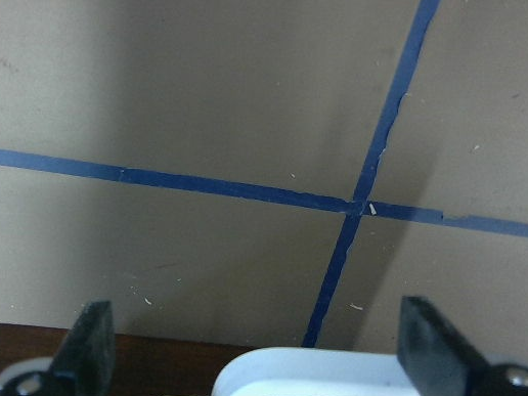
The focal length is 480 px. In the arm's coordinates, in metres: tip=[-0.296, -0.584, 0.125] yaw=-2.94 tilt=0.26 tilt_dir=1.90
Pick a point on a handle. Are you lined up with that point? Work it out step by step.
Handle: at (316, 378)
Spot straight below the gripper: (238, 155)
Error right in the picture ≈ 0.023 m
Error up in the picture ≈ -0.033 m
Picture right, in the arm's axes = (cos(yaw), sin(yaw)) = (cos(-2.94), sin(-2.94)) = (-0.980, -0.200)
Picture up, in the arm's axes = (-sin(yaw), cos(yaw)) = (0.200, -0.980)
Move = error right * picture right + error up * picture up = 0.023 * (-0.980, -0.200) + (-0.033) * (0.200, -0.980) = (-0.029, 0.028) m
Goal = tip + move = (-0.296, -0.584) + (-0.029, 0.028) = (-0.325, -0.556) m
Length of the move = sqrt((-0.029)^2 + 0.028^2) = 0.040 m
Lined up (within 0.02 m)? 0.040 >= 0.02, so no
